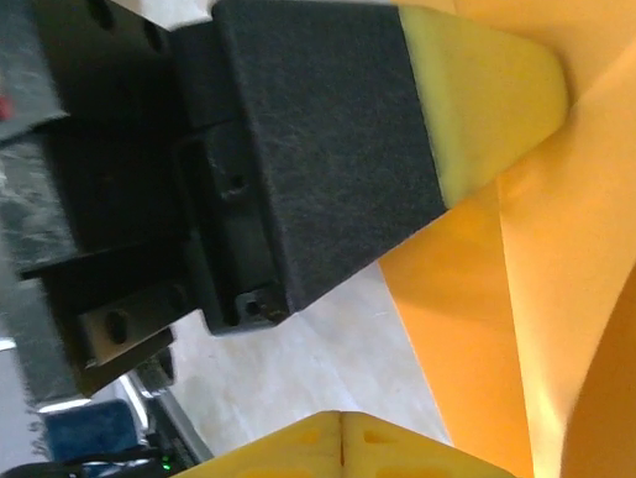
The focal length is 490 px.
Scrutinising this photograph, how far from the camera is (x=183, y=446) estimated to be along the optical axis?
0.381 m

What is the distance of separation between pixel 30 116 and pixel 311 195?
1.74 inches

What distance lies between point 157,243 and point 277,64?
0.136 feet

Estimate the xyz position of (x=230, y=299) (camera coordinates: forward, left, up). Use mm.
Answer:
(101, 18, -13)

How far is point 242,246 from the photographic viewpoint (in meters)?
0.098

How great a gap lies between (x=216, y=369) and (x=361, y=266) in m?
0.246

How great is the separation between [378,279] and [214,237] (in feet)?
0.251

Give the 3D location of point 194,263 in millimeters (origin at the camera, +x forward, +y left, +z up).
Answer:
(100, 25, -5)

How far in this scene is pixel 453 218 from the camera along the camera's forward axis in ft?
0.433

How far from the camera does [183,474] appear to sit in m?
0.068

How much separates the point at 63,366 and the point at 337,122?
5.9 cm

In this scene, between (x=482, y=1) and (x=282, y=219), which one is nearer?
(x=282, y=219)

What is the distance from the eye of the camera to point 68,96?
0.238 ft

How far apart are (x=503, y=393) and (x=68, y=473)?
0.346 m

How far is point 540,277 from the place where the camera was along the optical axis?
112 millimetres

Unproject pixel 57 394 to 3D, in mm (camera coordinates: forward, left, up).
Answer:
(77, 41, -24)

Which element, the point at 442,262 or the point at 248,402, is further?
the point at 248,402

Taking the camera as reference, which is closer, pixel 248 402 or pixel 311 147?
pixel 311 147

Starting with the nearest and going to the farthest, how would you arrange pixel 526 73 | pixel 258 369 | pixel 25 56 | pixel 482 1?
pixel 25 56 → pixel 526 73 → pixel 482 1 → pixel 258 369

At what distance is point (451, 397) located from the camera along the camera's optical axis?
0.140 metres

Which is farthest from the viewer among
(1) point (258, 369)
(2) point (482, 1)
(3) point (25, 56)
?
(1) point (258, 369)

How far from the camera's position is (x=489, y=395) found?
128 mm

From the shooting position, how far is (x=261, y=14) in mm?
84
